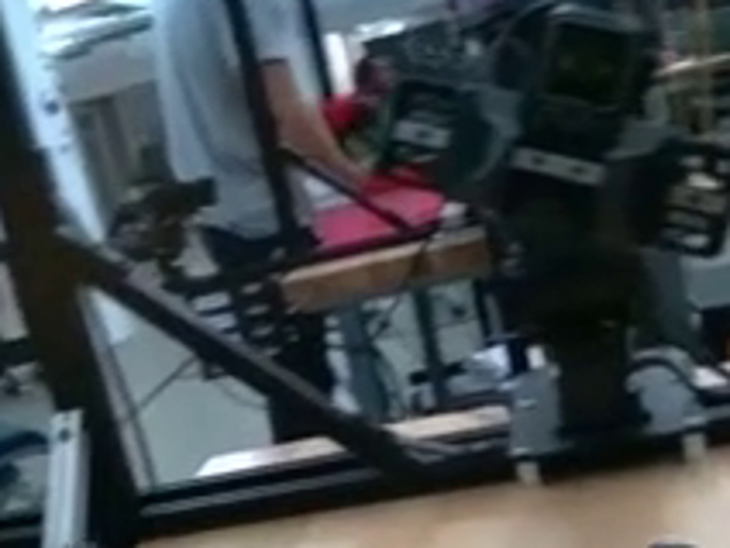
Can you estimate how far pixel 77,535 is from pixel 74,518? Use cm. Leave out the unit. 1.4
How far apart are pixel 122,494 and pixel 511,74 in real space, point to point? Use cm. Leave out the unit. 42.4
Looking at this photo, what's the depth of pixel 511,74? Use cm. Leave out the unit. 60.1
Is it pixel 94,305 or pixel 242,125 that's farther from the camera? pixel 242,125
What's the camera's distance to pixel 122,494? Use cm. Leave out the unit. 81.1
